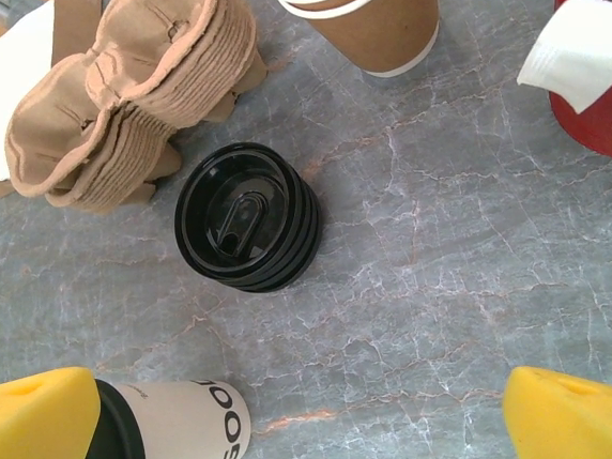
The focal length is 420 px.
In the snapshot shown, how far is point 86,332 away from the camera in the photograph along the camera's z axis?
40.2cm

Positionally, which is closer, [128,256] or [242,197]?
[242,197]

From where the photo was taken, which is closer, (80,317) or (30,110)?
(30,110)

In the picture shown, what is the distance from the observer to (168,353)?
34.5 cm

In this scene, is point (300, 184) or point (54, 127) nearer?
point (300, 184)

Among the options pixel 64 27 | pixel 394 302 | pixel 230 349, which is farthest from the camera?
pixel 64 27

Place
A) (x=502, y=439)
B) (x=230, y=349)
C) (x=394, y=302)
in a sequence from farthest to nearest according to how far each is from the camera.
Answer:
(x=230, y=349), (x=394, y=302), (x=502, y=439)

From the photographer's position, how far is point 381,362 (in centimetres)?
25.9

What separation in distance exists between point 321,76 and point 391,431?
25.0 cm

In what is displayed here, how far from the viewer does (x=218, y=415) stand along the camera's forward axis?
0.865 ft

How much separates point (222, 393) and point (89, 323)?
19.3 centimetres

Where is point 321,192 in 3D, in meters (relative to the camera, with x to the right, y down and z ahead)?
(0.011, -0.027, 0.300)

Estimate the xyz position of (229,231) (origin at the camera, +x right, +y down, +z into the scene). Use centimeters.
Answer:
(-5.0, 0.1, 27.5)

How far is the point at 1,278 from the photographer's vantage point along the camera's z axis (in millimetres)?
498

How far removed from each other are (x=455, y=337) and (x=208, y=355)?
186mm

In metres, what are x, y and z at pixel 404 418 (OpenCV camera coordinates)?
(0.058, 0.112, 0.247)

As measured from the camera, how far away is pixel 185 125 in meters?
0.318

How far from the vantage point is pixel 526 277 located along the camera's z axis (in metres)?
0.229

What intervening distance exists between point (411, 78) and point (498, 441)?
8.84 inches

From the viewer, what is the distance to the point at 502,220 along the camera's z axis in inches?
9.44

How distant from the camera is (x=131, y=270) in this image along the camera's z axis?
1.264ft

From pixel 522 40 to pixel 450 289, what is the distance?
15.6 cm

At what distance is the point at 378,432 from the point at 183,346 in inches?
6.69
